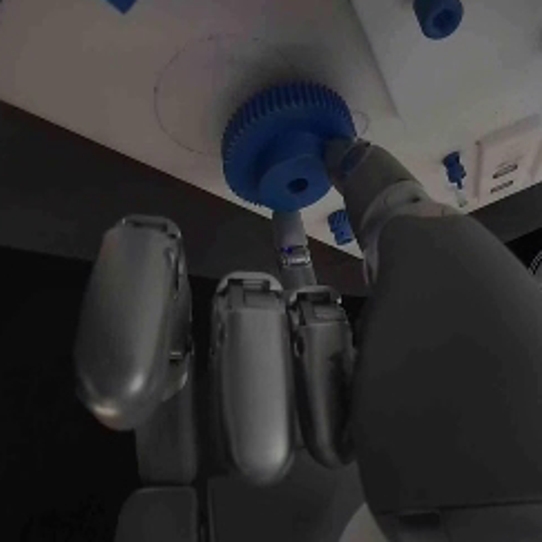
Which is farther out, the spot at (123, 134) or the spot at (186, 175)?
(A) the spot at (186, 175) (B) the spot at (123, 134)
A
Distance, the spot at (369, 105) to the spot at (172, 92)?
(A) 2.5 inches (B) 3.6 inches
B
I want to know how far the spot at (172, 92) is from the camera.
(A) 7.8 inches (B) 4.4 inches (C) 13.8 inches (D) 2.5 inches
B
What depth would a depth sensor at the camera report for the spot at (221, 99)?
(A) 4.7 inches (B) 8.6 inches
A
